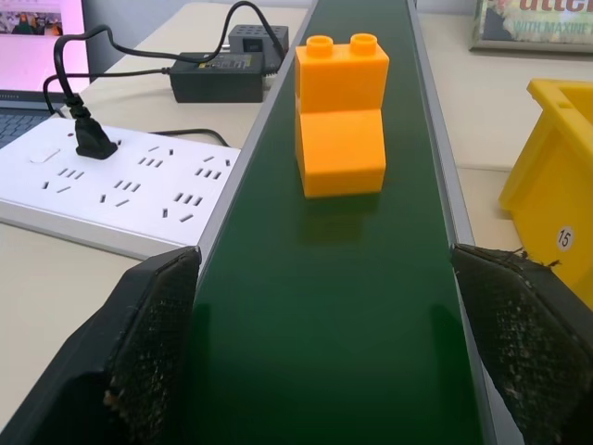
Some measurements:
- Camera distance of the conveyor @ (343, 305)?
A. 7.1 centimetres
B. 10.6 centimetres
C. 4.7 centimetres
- B
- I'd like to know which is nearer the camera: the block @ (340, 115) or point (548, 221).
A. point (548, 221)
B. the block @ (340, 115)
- B
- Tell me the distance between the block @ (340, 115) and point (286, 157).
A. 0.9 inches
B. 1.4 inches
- B
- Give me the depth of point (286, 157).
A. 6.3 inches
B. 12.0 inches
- A
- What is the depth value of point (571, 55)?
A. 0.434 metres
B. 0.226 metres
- A
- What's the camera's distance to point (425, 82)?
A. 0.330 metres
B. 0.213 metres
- B
